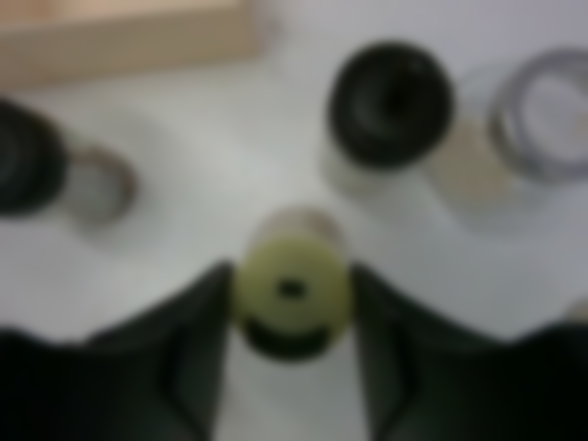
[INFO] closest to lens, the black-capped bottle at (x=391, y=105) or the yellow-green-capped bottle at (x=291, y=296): the yellow-green-capped bottle
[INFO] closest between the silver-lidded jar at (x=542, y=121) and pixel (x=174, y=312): pixel (x=174, y=312)
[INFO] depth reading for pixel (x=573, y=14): 11.5 inches
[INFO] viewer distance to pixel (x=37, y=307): 10.9 inches
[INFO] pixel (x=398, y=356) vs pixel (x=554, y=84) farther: pixel (x=554, y=84)
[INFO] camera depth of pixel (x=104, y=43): 9.6 inches
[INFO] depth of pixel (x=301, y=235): 5.2 inches
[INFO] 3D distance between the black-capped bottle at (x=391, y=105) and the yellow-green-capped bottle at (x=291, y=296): 4.1 inches
